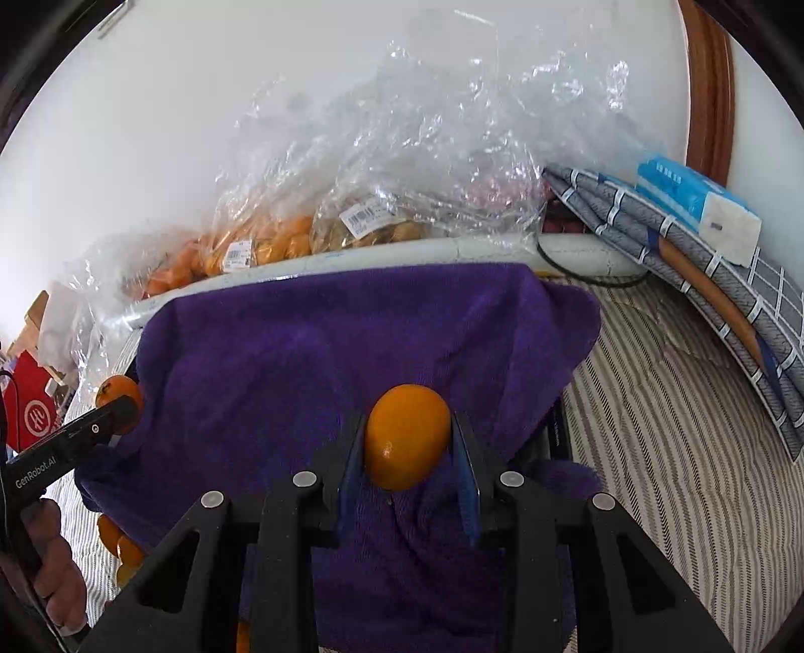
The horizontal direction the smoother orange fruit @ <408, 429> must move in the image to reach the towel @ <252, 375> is left.
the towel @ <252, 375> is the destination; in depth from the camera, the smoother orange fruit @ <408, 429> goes farther
